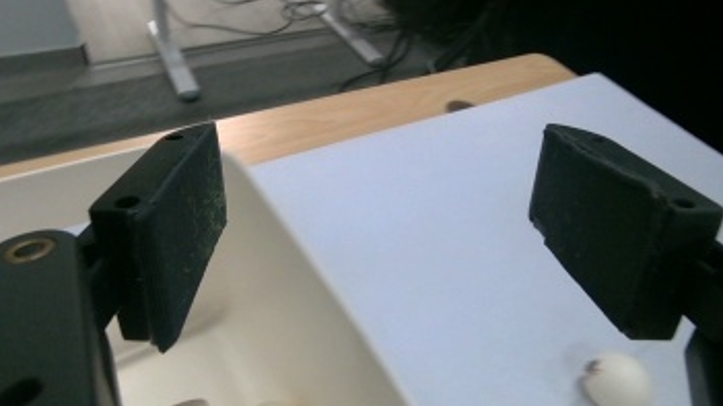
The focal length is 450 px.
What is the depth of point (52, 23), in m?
1.525
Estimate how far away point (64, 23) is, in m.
1.544
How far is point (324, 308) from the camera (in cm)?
18.6
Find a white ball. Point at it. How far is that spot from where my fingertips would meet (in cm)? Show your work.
Where the fingertips would meet: pixel (369, 172), depth ≈ 10.8 cm
White ball: pixel (618, 384), depth ≈ 28.7 cm
Ahead = object depth − fingertip depth = 28.7 − 10.8 = 17.9 cm
Right of the fingertips ≈ 16.9 cm
Down from the fingertips ≈ 12.9 cm
Straight-line distance = √(ahead² + right² + down²) = √(17.9² + 16.9² + 12.9²) = 27.8 cm
